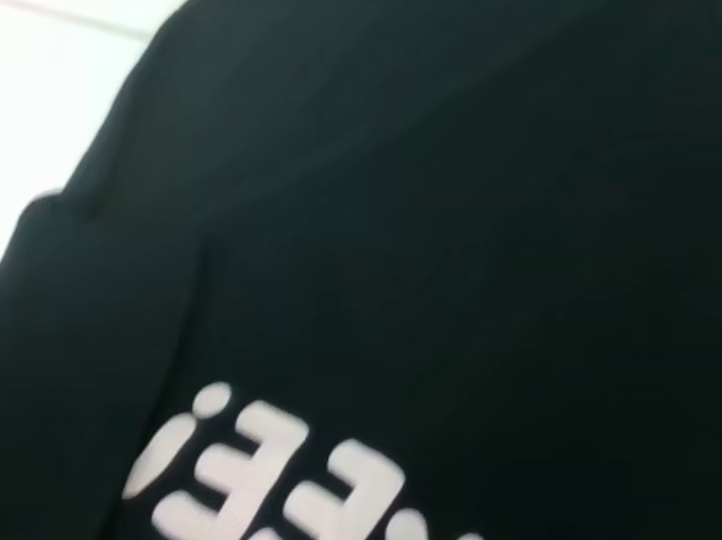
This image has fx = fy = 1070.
the surface at (548, 279) depth (from camera): 361mm
the surface at (179, 237) depth (from camera): 437mm
the surface at (126, 66) depth (from camera): 534mm
the surface at (422, 156) depth (from camera): 420mm
the surface at (157, 343) depth (from camera): 404mm
the surface at (154, 397) depth (from camera): 388mm
the surface at (579, 189) distance to camera: 382mm
